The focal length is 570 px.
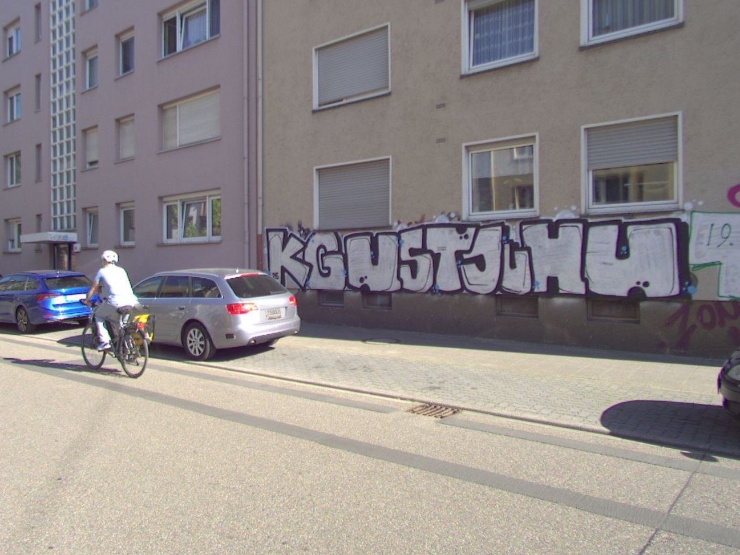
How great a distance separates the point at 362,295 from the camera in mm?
12655

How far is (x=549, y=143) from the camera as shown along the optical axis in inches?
405

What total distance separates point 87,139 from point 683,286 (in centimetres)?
1848

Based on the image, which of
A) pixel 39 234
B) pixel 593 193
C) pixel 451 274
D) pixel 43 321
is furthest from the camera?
pixel 39 234

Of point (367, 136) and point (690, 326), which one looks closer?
point (690, 326)

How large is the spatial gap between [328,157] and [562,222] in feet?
17.3

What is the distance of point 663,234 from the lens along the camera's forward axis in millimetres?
9461

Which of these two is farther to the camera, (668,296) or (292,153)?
(292,153)

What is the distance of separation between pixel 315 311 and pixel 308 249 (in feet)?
4.69

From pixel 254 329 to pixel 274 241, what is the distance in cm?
547

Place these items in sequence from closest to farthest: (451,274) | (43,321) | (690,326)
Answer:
(690,326) < (451,274) < (43,321)

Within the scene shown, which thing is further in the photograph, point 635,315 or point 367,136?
point 367,136

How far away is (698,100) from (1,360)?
11.8 metres

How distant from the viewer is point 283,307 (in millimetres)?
9511

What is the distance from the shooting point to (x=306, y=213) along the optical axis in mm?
13347

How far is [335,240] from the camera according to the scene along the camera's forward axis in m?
12.9

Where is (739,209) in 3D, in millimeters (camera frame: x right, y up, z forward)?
(5195, 964, 8914)

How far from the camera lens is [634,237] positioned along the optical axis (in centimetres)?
965

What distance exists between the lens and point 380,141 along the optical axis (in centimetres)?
1218

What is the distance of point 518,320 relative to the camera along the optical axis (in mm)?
10701

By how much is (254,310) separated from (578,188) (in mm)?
5752

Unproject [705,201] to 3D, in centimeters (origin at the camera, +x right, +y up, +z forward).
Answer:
(487, 110, 913)

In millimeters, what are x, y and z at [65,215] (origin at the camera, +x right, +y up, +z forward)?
(-11437, 2245, 20068)
